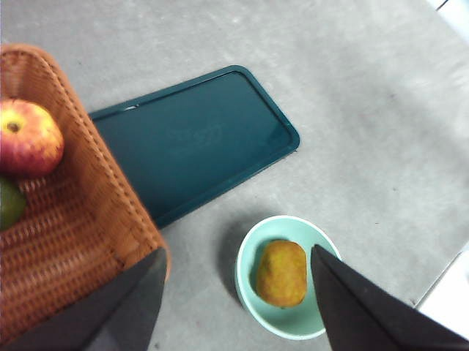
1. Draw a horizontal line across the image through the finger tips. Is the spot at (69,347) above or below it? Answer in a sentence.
In the image, the spot at (69,347) is below the finger tips.
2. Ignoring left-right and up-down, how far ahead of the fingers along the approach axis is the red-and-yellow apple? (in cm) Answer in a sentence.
I'd say 18.0 cm.
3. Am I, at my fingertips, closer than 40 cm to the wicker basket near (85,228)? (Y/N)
Y
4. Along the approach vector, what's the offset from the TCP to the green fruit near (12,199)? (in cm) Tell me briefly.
Estimated 15.5 cm.
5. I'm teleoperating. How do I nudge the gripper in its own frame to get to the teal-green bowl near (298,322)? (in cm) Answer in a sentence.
In the end effector's frame, the offset from the fingertips to the teal-green bowl near (298,322) is 6.0 cm to the right, 19.2 cm down and 16.6 cm forward.
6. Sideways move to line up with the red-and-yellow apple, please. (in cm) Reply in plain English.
18.3 cm to the left to line up with the red-and-yellow apple.
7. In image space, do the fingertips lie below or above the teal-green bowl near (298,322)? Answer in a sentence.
The fingertips appear above the teal-green bowl near (298,322) in the photo.
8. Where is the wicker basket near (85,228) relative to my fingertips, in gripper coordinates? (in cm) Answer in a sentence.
The hand-frame displacement from the fingertips to the wicker basket near (85,228) is 15.6 cm to the left, 9.5 cm down and 19.0 cm forward.
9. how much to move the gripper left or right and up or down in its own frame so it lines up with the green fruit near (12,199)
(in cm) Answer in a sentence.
The alignment correction needed for the green fruit near (12,199) in the tool frame is 19.6 cm to the left and 4.8 cm down.
